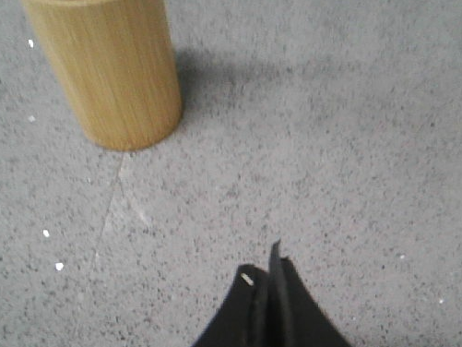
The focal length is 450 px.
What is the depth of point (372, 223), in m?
0.311
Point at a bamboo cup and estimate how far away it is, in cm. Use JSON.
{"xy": [101, 30], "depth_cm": 25.4}
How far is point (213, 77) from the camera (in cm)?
38.8
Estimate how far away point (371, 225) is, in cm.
31.0
